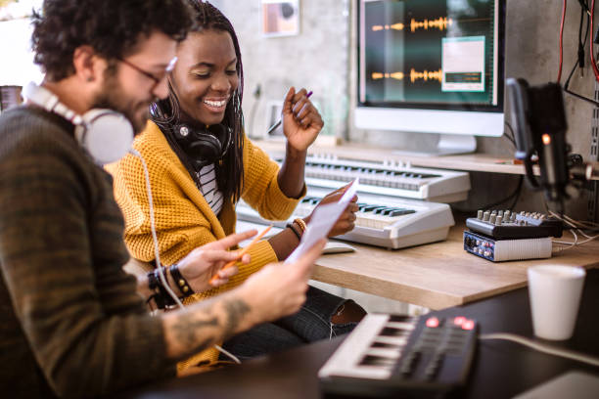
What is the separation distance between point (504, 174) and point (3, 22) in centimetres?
250

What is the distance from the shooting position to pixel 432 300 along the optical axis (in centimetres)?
123

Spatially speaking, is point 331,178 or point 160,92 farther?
point 331,178

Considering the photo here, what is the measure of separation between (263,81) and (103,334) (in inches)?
90.2

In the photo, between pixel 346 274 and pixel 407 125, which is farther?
pixel 407 125

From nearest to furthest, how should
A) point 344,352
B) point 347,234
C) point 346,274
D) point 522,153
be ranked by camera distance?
point 344,352 → point 522,153 → point 346,274 → point 347,234

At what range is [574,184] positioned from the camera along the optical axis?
3.51 feet

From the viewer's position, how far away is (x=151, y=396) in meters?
0.81

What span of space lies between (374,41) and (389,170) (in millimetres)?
514

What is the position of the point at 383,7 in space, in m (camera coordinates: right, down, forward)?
(0.29, -0.67, 2.16)

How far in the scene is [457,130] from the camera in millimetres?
1976

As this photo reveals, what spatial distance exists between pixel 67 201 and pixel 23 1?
264 cm

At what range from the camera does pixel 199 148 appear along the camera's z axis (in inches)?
61.3

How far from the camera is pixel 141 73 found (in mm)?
912

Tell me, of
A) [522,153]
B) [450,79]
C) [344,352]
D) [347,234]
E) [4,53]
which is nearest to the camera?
[344,352]

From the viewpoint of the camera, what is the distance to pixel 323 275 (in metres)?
1.45

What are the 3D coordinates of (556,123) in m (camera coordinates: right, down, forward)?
(0.43, -0.13, 1.04)

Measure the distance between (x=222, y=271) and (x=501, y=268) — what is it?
0.64 m

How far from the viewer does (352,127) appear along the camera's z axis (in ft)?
8.50

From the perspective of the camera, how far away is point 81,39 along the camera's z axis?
0.89m

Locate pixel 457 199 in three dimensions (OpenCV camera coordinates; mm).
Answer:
(494, -2, 1936)

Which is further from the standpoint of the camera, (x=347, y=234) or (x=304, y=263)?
(x=347, y=234)

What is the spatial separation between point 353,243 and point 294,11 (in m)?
1.45
